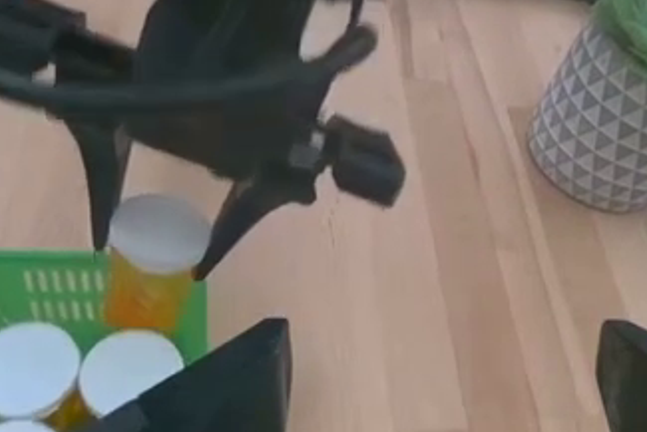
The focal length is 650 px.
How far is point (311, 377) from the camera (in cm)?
39.0
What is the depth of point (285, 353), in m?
0.111
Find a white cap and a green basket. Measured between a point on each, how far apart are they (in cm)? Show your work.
White cap: at (132, 363), depth: about 29.8 cm
Green basket: at (34, 285), depth: about 32.4 cm
Difference across the image: about 6.9 cm
Depth difference = 32.4 - 29.8 = 2.6 cm
Straight-line distance = sqrt(difference across the image^2 + depth difference^2) = sqrt(6.9^2 + 2.6^2) = 7.4 cm
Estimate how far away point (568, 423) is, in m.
0.414
